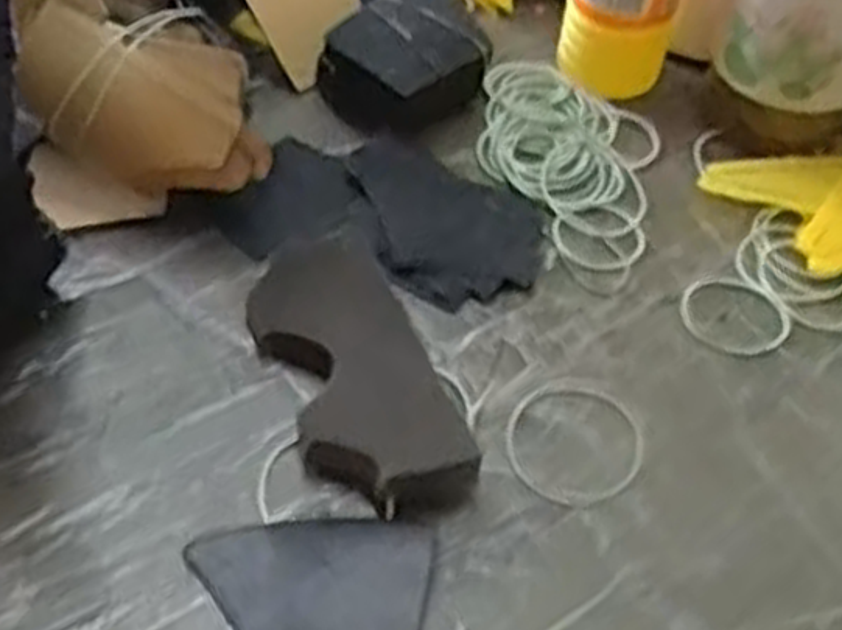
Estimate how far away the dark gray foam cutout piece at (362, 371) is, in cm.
48.1
